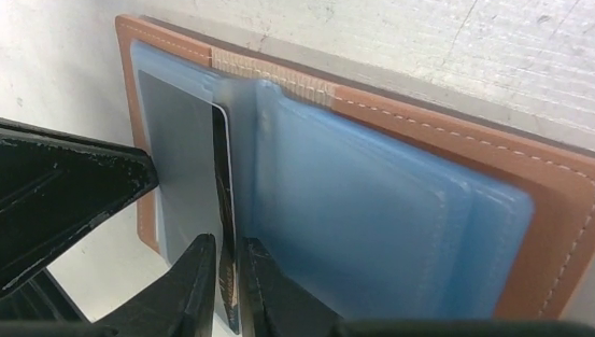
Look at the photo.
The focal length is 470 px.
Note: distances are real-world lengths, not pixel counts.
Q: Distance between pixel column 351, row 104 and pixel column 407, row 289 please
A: 4.8 cm
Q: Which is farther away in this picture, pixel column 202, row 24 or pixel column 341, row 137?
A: pixel column 202, row 24
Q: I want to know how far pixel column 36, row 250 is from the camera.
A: 15.2 cm
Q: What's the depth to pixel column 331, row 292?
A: 13.7 cm
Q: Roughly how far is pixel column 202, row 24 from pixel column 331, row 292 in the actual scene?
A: 9.4 cm
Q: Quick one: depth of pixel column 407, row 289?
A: 11.9 cm
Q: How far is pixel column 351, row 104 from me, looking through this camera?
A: 11.9 cm
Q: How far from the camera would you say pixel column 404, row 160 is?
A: 11.0 cm
